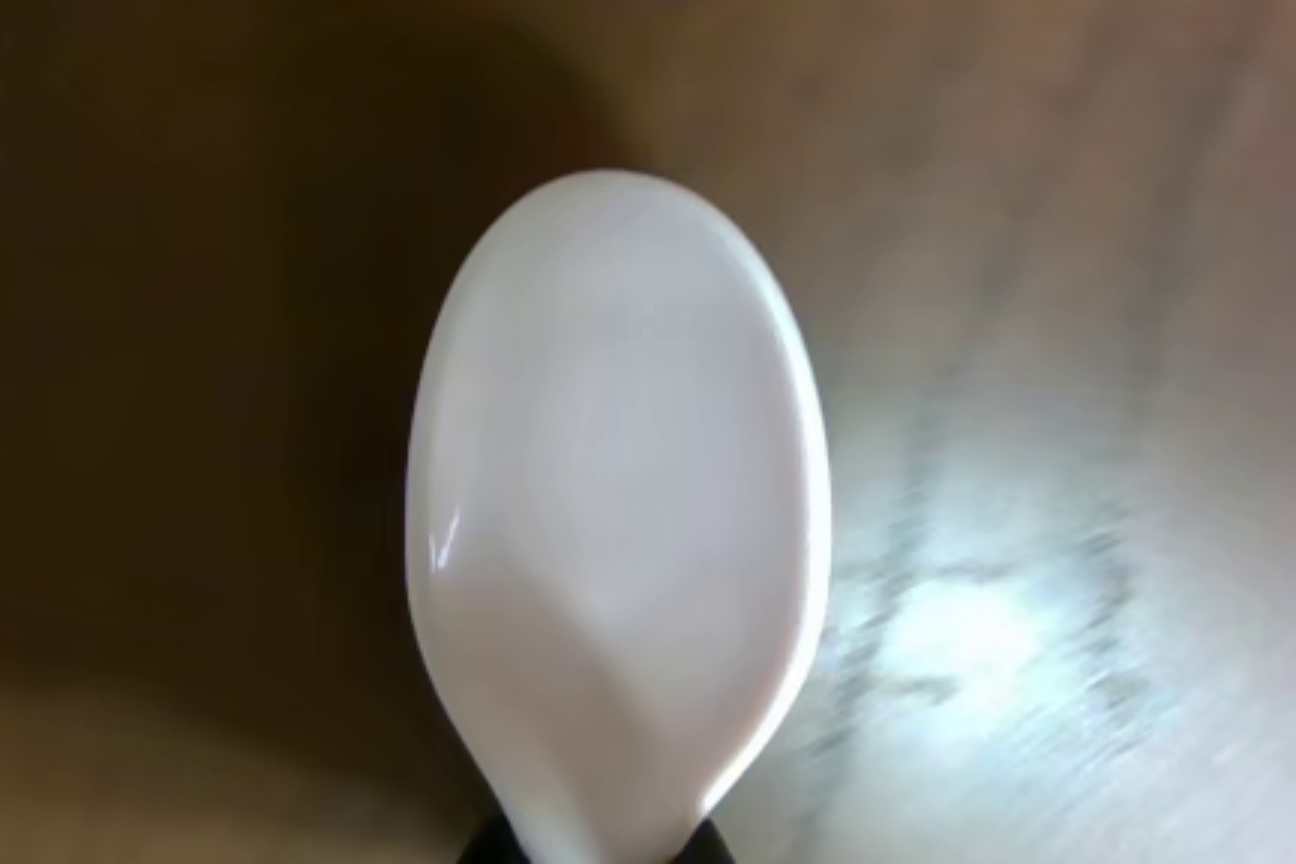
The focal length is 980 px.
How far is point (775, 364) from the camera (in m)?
0.073
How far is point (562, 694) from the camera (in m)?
0.081
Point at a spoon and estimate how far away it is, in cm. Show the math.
Location: (616, 460)
Endpoints: (415, 625), (820, 625)
Apparent size = 820 - 415 = 405 px
Physical size ~ 3.4 cm
Depth = focal length * physical size / apparent size = 980 * 3.4 / 405 = 8.2 cm
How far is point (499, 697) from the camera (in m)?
0.081
